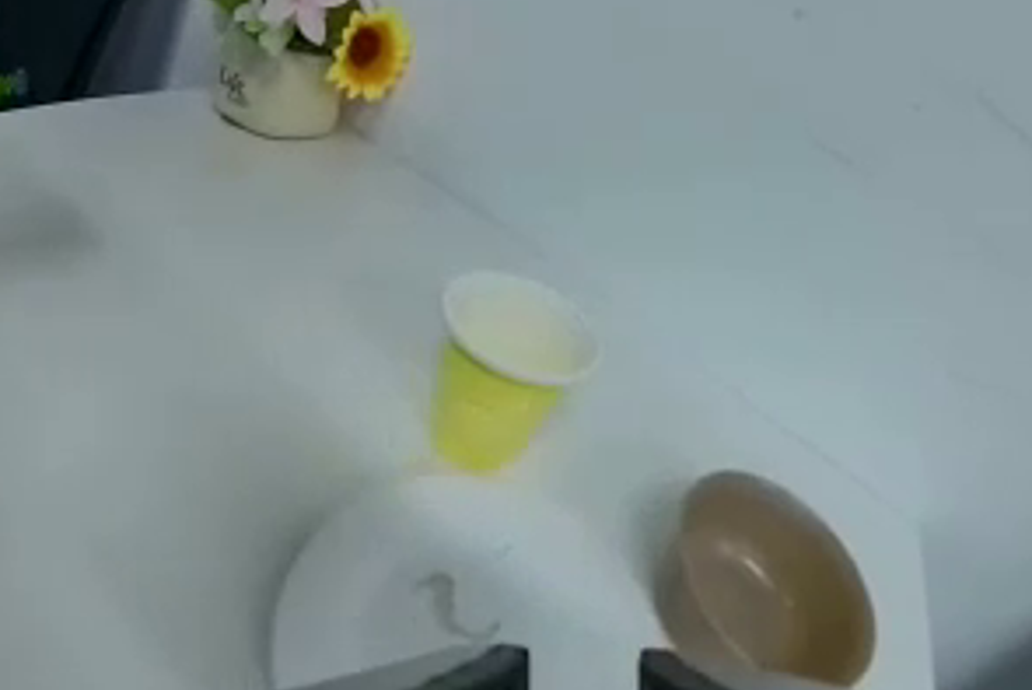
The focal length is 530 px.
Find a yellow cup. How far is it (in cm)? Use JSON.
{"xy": [519, 345], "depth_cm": 25.2}
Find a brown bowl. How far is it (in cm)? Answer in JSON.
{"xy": [760, 590], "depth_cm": 27.2}
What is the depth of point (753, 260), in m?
0.396
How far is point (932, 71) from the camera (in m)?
0.286
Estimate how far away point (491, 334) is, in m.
0.245
